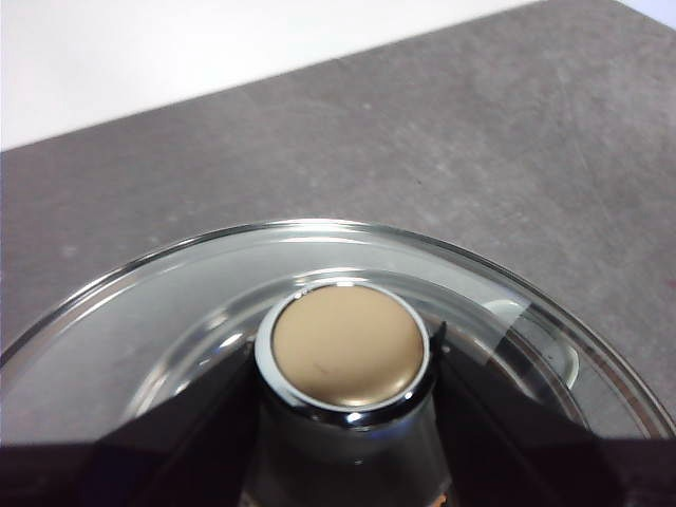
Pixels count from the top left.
Tell me whether the surface at (658, 183) is closer to the camera than the surface at (439, 356).
Answer: No
Find the distance between the surface at (626, 71) and the camera. Answer in m.
Answer: Measured from the camera, the surface at (626, 71) is 0.701 m away.
What is the distance between the camera and the surface at (32, 144) in m?
Answer: Seen from the camera, the surface at (32, 144) lies at a depth of 0.590 m.
Given the surface at (144, 117) and the surface at (378, 186), return the one closer to the camera.
Answer: Comparing the surface at (144, 117) and the surface at (378, 186), the smaller distance from the camera belongs to the surface at (378, 186).
What is the distance between the camera and the surface at (546, 138) in m?
Answer: The estimated depth of the surface at (546, 138) from the camera is 0.599 m.
